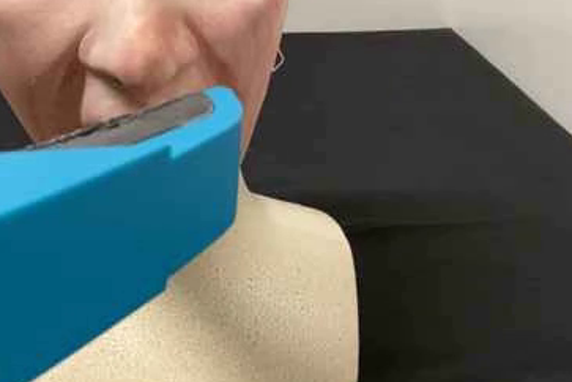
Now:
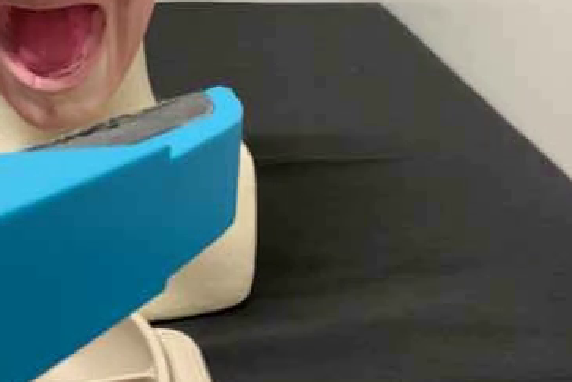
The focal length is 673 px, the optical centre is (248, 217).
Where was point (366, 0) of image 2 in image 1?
[436, 27]
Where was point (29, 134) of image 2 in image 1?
hidden
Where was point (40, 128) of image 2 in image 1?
hidden
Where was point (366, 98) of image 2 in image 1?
[451, 146]
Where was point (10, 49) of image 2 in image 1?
hidden
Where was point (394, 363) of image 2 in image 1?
out of view
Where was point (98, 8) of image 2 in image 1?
hidden
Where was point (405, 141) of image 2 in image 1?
[501, 199]
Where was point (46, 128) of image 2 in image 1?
hidden
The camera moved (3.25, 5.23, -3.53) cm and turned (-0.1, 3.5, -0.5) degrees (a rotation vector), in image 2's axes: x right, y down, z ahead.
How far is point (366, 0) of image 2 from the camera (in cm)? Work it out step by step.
Match in image 1: (436, 27)
Lens distortion: small
With the camera's turn undone = (436, 27) rotated by (0.1, -3.5, 0.5) degrees = (394, 30)
Parallax in y = 30 - 0 = 30 px
Pixels from centre = 30 - 217 = -187 px
Depth = (focal length * move down - pixels from centre * move ahead) / parallax = (673 * 5.23 - (-187) * (-3.53)) / 30 = (3519.79 - 660.11) / 30 = 2859.68 / 30 = 95.3 cm
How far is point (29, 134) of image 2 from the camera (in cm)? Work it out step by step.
Match in image 1: hidden, so can't triangulate
Estimated depth ≈ 33.8 cm
